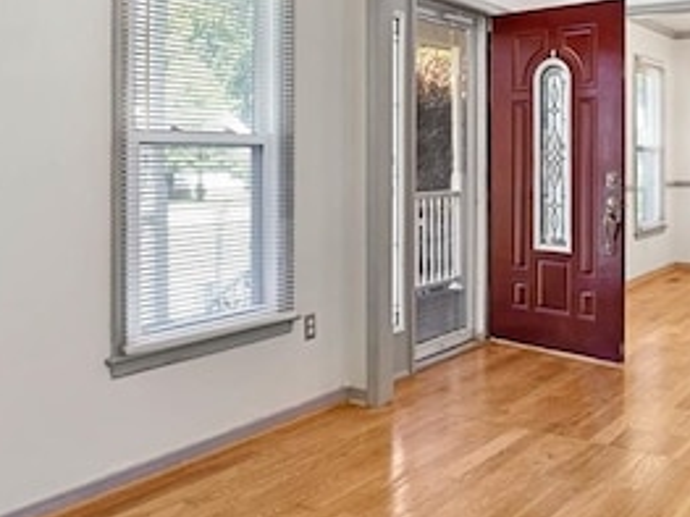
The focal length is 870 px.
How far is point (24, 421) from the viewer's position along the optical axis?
9.76ft

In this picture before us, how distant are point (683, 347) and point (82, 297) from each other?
12.7 ft

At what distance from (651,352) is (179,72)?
3.45m

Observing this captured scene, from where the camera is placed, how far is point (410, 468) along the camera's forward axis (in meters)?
3.46

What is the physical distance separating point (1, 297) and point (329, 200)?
170cm

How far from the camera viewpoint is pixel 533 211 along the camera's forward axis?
539 centimetres

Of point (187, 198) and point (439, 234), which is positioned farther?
point (439, 234)

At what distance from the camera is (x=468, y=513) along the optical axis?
3.02 m

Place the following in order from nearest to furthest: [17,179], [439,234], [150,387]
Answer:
[17,179], [150,387], [439,234]

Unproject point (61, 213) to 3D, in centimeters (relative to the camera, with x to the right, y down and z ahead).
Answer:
(-96, -16, 303)

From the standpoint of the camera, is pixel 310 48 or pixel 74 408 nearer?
pixel 74 408

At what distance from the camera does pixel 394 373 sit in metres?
4.87

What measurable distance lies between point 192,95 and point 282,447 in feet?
4.90

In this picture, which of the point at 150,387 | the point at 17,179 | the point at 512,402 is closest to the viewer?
the point at 17,179

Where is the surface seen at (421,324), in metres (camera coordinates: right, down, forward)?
(0.47, 0.39, 5.28)

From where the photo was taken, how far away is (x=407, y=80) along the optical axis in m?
4.60

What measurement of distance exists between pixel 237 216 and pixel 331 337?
86cm

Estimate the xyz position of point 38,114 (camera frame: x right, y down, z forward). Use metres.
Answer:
(-1.01, -0.48, 2.92)

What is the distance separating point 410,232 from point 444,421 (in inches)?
40.1

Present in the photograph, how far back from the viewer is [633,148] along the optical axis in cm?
784

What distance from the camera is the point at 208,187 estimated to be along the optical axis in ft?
11.8

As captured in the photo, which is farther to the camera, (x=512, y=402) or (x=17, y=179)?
(x=512, y=402)

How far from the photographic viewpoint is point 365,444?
375 centimetres
